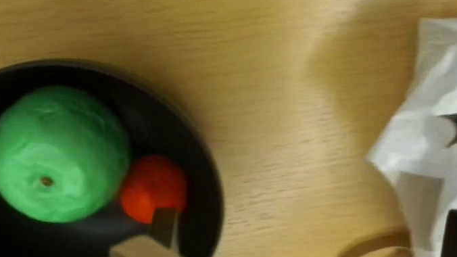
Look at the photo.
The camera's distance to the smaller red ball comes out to 29.7 centimeters.
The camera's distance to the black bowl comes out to 34.6 centimeters.
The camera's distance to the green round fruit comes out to 26.3 centimeters.
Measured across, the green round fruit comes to 7.5 centimeters.
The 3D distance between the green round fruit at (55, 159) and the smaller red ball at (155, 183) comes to 6.1 centimeters.
